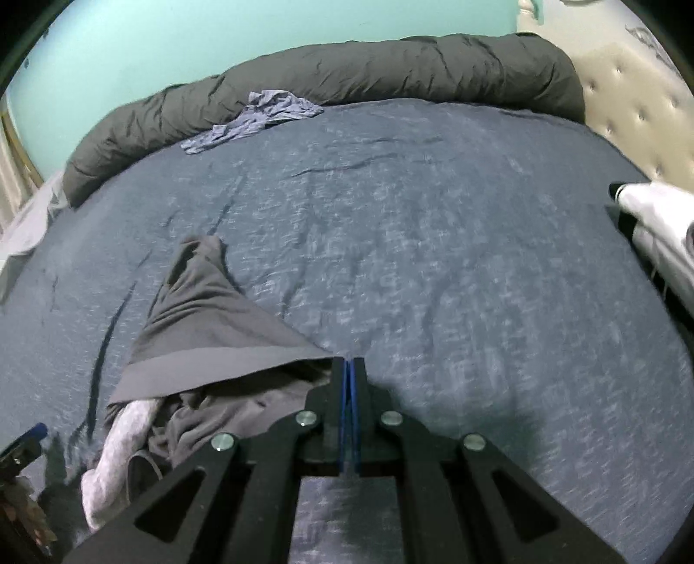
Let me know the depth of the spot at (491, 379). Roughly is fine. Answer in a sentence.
In this image, the depth of the spot at (491, 379) is roughly 15 centimeters.
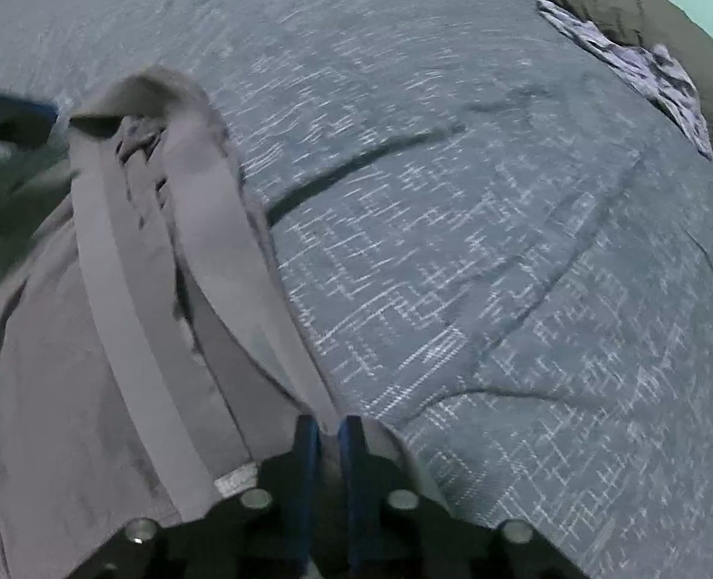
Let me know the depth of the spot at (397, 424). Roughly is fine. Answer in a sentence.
In this image, the depth of the spot at (397, 424) is roughly 13 centimeters.
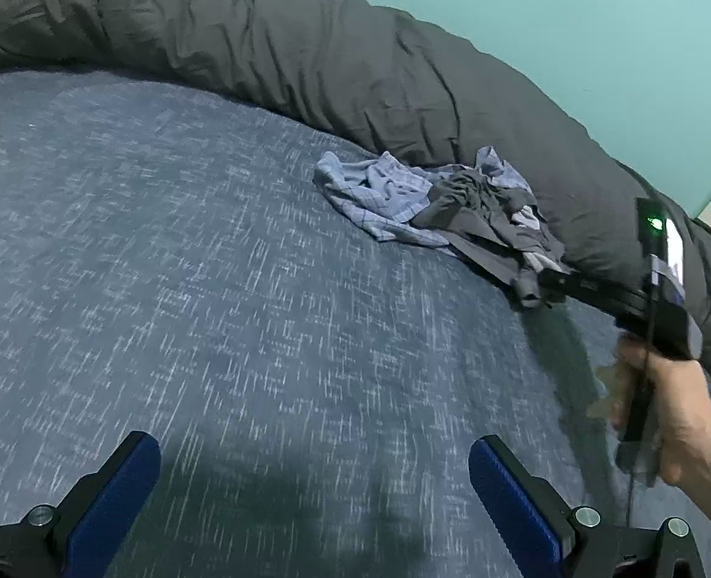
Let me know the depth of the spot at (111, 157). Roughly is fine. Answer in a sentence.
In this image, the depth of the spot at (111, 157) is roughly 25 centimeters.
